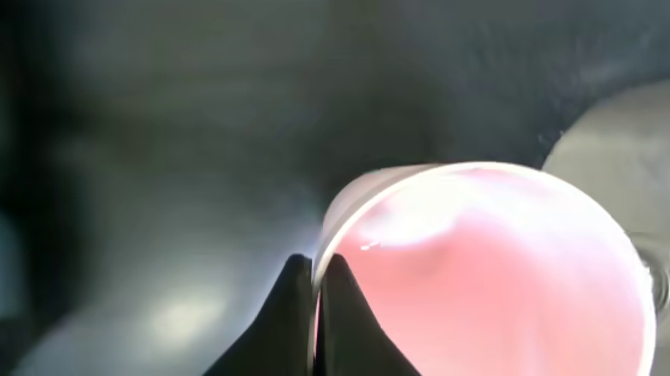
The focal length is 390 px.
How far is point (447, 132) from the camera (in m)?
0.220
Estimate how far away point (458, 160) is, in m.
0.220
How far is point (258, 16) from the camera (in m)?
0.218
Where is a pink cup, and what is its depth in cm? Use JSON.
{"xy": [502, 278], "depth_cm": 12.4}
